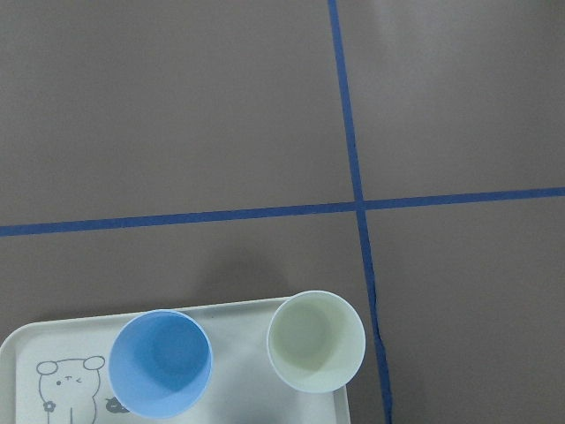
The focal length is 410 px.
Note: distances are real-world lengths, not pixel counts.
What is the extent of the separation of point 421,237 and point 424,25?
0.25m

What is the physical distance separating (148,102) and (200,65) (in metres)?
0.07

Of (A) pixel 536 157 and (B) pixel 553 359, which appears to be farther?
(A) pixel 536 157

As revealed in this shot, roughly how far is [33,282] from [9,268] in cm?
2.6

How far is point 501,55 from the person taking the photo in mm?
482

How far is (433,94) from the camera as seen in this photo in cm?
46.4

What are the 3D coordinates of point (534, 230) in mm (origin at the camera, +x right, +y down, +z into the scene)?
(270, 18, 441)

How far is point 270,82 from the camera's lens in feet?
1.47

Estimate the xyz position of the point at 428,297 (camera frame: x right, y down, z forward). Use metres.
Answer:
(0.147, 0.084, 0.416)

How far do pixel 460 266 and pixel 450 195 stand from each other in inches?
2.97

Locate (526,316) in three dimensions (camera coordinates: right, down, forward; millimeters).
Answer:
(250, 105, 421)

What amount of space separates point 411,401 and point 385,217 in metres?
0.18

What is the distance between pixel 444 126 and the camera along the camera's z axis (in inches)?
17.98

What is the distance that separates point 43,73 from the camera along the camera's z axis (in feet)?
1.41

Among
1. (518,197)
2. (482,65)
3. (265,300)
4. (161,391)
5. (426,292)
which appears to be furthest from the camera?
(482,65)

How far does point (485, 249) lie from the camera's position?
0.43 metres

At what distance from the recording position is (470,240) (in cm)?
43.2

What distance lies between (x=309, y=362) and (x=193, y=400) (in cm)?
12.9

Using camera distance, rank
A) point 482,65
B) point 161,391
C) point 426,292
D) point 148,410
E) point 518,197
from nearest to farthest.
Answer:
1. point 148,410
2. point 161,391
3. point 426,292
4. point 518,197
5. point 482,65

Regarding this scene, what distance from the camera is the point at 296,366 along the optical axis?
387 millimetres

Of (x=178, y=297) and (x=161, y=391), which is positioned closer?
(x=161, y=391)

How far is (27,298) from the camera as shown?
1.258 feet

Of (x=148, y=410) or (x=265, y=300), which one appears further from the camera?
(x=265, y=300)
